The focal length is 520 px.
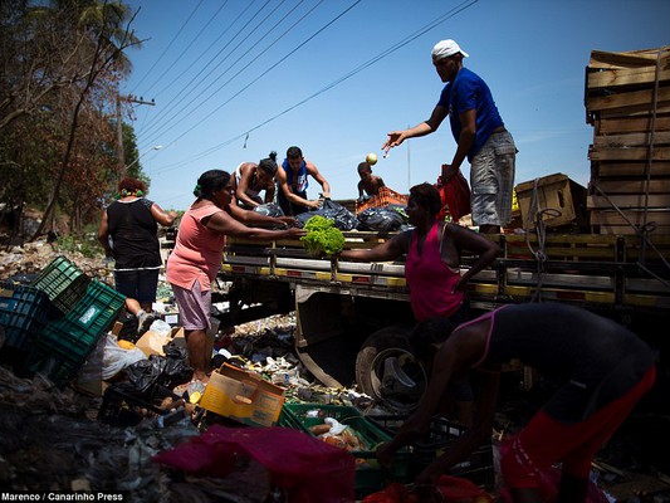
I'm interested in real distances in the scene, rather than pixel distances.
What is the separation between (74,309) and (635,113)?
4.94 meters

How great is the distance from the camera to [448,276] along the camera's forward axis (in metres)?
4.07

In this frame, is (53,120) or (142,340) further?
(53,120)

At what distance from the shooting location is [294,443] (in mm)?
2865

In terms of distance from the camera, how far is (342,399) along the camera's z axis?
5231 mm

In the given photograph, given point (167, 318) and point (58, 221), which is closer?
point (167, 318)

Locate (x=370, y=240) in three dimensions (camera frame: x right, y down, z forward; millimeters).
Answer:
(346, -105, 5098)

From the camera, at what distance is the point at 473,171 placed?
4.76m

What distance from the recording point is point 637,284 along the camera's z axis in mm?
3663

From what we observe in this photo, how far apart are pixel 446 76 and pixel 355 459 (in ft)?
11.4

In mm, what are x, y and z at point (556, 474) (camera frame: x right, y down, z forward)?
(1315, 1326, 3082)

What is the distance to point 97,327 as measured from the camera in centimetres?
456

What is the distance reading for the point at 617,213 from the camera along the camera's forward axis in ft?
13.3

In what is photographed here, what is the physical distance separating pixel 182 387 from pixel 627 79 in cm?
475

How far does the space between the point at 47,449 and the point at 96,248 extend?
58.3ft

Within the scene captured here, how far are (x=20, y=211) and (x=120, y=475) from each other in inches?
915

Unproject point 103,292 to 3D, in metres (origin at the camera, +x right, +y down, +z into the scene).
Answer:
(-2.10, 0.37, 4.69)

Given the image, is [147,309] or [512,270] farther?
[147,309]

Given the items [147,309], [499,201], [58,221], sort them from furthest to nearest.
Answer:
[58,221] > [147,309] > [499,201]

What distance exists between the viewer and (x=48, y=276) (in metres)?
4.53

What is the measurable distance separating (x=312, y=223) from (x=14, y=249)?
1468 cm

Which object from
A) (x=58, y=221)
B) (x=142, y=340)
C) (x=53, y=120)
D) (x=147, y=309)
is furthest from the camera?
(x=58, y=221)

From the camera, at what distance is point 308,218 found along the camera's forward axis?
5.73 meters
